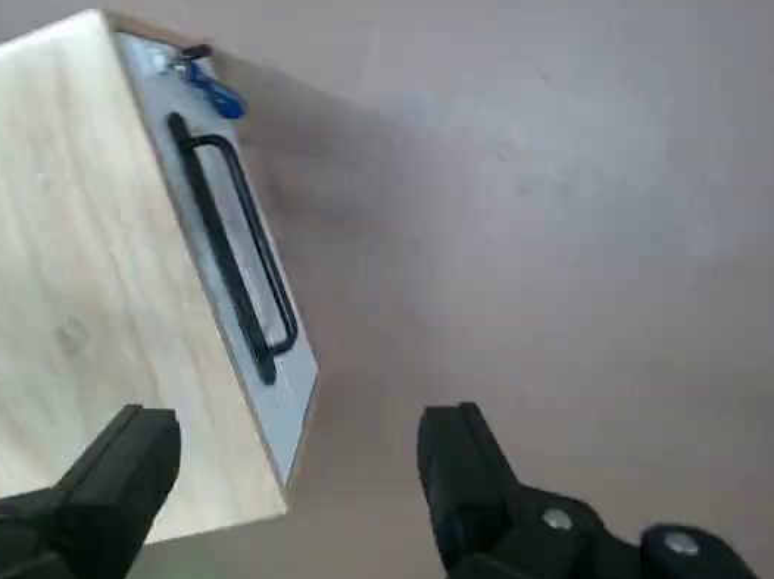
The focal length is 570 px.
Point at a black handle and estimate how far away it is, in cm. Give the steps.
Pixel: (262, 353)
Edges: (201, 135), (279, 353)
Span in pixels = √((279 - 201)² + (353 - 135)²) = 232 px
True span ≈ 17.4 cm
Distance = focal length × true span / span in pixels = 570 × 17.4 / 232 = 42.8 cm
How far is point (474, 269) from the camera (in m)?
0.544
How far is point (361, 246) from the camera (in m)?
0.552
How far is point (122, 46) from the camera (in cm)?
33.6
